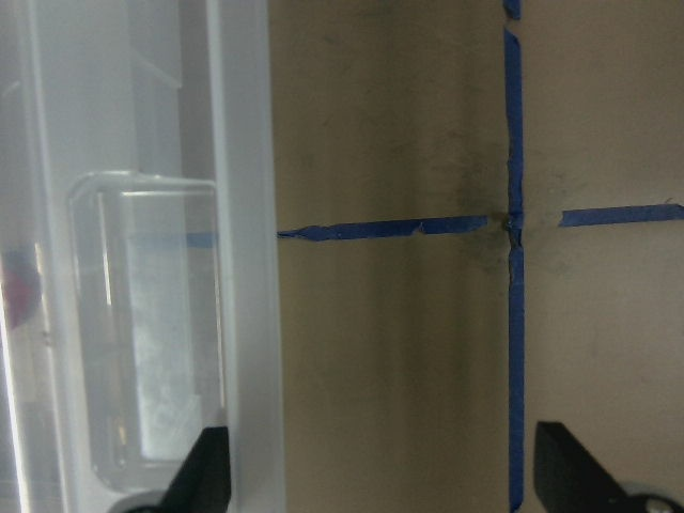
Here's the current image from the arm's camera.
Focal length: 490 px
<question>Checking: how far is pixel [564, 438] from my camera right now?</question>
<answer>13.3 cm</answer>
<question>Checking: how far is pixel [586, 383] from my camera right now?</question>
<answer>32.4 cm</answer>
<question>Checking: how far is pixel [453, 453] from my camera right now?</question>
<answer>33.1 cm</answer>
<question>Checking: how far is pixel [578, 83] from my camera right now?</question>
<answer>29.9 cm</answer>
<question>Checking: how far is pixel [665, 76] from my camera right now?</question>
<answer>29.8 cm</answer>
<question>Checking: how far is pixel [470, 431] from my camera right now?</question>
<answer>32.9 cm</answer>
